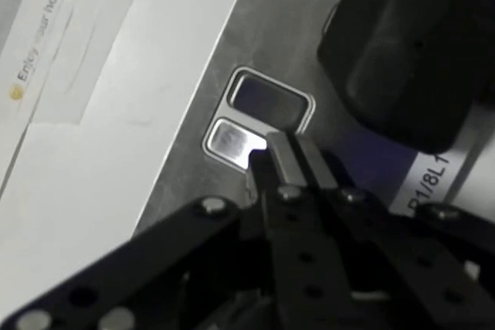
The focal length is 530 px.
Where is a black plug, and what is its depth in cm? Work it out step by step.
Location: (426, 15)
Opposite edges: (336, 5), (490, 77)
Size in the image = sqrt((490 - 336)**2 + (77 - 5)**2) = 170 px
Physical size ~ 4.4 cm
Depth = focal length * physical size / size in the image = 530 * 4.4 / 170 = 13.7 cm
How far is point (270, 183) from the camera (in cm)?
13.3
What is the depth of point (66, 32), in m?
0.198
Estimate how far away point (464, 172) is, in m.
0.161
